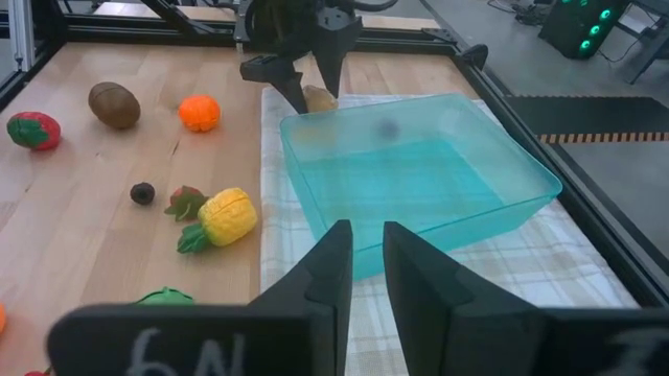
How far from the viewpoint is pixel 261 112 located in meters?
0.49

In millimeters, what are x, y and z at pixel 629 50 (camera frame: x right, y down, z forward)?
(2287, -1032, 2582)

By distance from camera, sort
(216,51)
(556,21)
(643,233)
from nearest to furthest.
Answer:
(216,51) → (643,233) → (556,21)

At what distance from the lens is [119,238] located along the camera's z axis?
1.081 ft

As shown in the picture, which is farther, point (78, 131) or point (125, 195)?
point (78, 131)

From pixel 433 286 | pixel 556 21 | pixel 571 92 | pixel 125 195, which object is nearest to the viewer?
pixel 433 286

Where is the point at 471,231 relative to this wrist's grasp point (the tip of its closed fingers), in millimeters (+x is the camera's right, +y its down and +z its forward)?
(127, 28, 225)

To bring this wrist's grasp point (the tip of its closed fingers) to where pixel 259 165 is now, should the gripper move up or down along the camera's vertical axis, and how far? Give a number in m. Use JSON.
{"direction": "up", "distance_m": 0.042}

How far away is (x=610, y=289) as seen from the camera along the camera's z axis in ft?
1.11

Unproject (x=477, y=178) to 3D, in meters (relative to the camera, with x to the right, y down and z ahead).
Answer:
(0.189, -0.008, 0.443)

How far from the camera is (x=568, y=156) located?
1.85 metres

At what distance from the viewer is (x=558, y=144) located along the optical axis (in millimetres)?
1928

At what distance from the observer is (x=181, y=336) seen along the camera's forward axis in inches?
1.34

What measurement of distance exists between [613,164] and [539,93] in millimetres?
643

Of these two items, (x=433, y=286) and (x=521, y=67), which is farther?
(x=521, y=67)

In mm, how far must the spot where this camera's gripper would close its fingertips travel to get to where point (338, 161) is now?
332

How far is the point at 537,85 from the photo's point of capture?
90.19 inches

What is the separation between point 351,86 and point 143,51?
36.6 cm

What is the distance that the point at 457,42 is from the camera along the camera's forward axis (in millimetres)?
683

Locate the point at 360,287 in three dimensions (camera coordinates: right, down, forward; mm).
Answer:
(25, 97, 317)

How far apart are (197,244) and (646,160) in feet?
8.12

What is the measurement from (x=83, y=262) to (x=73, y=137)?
7.84 inches

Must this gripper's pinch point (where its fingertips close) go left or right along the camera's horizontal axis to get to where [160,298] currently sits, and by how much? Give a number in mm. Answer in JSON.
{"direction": "left", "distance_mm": 148}

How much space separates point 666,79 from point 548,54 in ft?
2.80

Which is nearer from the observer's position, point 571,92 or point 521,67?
point 571,92

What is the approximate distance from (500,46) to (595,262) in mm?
2822

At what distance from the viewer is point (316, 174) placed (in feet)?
1.36
